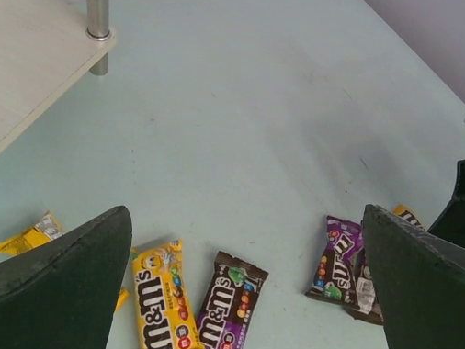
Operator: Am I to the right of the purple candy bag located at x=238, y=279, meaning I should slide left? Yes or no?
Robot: Yes.
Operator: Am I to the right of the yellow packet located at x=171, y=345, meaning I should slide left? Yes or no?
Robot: Yes.
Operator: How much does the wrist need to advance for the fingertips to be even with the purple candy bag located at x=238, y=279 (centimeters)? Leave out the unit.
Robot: 10
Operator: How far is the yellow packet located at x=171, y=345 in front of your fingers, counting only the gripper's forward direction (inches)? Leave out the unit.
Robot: 1
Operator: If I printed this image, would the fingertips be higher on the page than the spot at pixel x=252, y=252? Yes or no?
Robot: Yes.
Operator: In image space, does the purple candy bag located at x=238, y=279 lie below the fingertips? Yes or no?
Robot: Yes.
